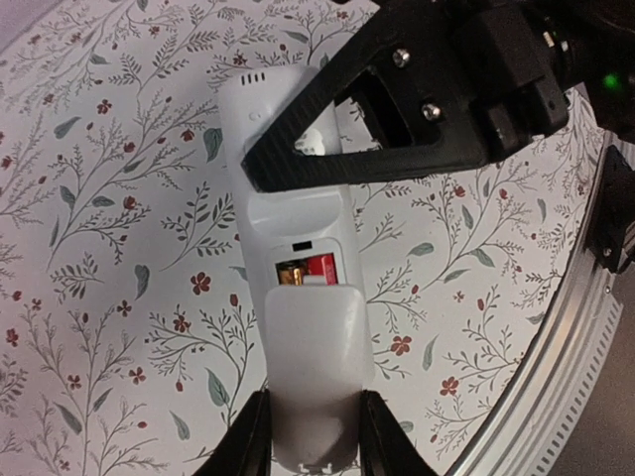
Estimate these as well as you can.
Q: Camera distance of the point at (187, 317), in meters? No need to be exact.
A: around 0.24 meters
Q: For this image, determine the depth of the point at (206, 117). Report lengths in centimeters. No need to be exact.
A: around 28 centimeters
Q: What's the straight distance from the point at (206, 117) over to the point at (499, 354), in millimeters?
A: around 348 millimeters
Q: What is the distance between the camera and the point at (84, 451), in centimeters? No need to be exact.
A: around 20 centimeters
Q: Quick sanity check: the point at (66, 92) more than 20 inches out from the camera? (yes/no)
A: no
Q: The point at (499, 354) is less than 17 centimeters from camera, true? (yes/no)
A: no
